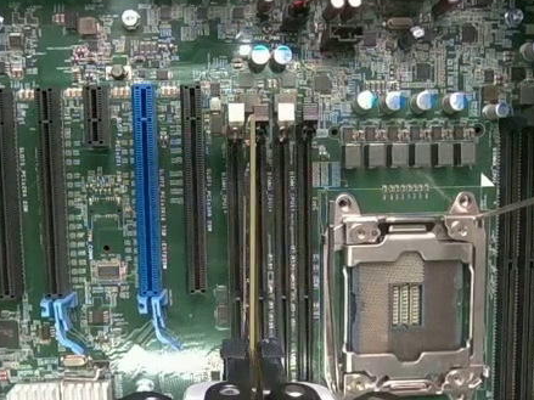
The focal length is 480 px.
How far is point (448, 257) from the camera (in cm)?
21.6
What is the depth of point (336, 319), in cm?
22.1
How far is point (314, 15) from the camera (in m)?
0.211
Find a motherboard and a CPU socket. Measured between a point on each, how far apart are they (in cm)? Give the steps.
Motherboard: at (207, 168), depth ≈ 21.4 cm
CPU socket: at (415, 269), depth ≈ 21.8 cm
Gap across the image ≈ 10.5 cm
Depth gap = 21.8 - 21.4 = 0.4 cm
Straight-line distance = √(gap across the image² + depth gap²) = √(10.5² + 0.4²) = 10.5 cm
